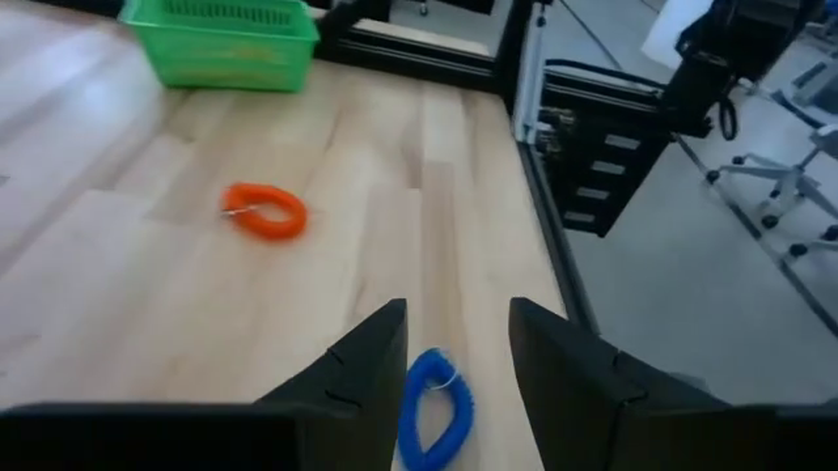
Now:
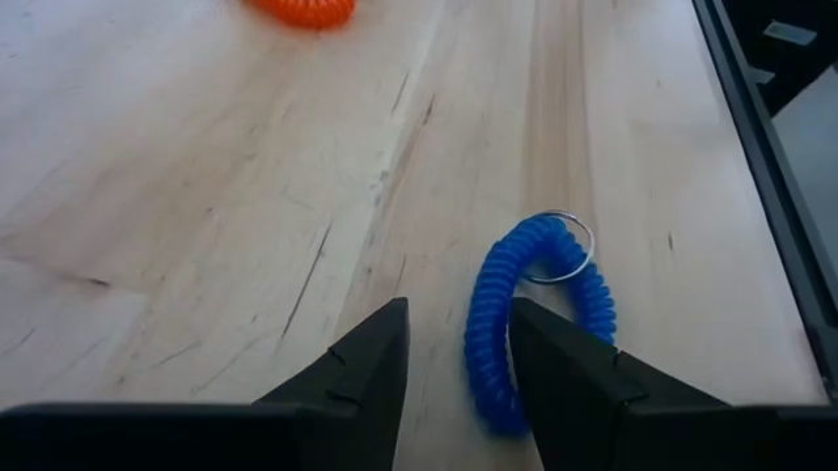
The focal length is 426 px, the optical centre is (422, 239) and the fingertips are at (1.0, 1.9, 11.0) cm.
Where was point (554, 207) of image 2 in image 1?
[441, 343]
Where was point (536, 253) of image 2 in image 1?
[428, 375]
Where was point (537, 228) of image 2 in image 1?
[430, 357]
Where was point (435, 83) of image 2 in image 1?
[363, 270]
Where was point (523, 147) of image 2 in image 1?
[420, 306]
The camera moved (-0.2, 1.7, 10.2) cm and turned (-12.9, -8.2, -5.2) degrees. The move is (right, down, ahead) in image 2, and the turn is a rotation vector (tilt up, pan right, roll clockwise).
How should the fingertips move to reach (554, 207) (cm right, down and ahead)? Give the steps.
Same point in image 1: (441, 343)
Lens distortion: small
Without the rotation = (441, 343) rotated by (12.9, 8.2, 5.2) degrees = (496, 250)
Shift in x = 496 - 554 = -58 px
Pixels from centre = 496 - 422 = 74 px
Depth = (focal length * move right - pixels from centre * move ahead) / shift = (426 * (-0.2) - 74 * 10.2) / (-58) = (-85.2 - 754.8) / (-58) = -840 / (-58) = 14.5 cm
Right of the camera = (x - centre x) * depth / focal length = (554 - 422) * 14.5 / 426 = 4.5 cm
Down from the camera = (y - centre y) * depth / focal length = (207 - 239) * 14.5 / 426 = -1.1 cm
Offset = (right, down, depth) - fingertips = (4.5, -1.1, 14.5) - (1.0, 1.9, 11.0) = (3.5, -3.0, 3.5) cm
Would closing now pinch that exact spot? no
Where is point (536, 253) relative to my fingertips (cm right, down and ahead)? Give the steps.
Same point in image 1: (428, 375)
Lens distortion: small
Without the rotation = (428, 375) rotated by (12.9, 8.2, 5.2) degrees = (480, 278)
Shift in x = 480 - 536 = -56 px
Pixels from centre = 480 - 422 = 58 px
Depth = (focal length * move right - pixels from centre * move ahead) / shift = (426 * (-0.2) - 58 * 10.2) / (-56) = (-85.2 - 591.6) / (-56) = -676.8 / (-56) = 12.1 cm
Right of the camera = (x - centre x) * depth / focal length = (536 - 422) * 12.1 / 426 = 3.2 cm
Down from the camera = (y - centre y) * depth / focal length = (253 - 239) * 12.1 / 426 = 0.4 cm
Offset = (right, down, depth) - fingertips = (3.2, 0.4, 12.1) - (1.0, 1.9, 11.0) = (2.2, -1.5, 1.1) cm
Would closing now pinch that exact spot? no
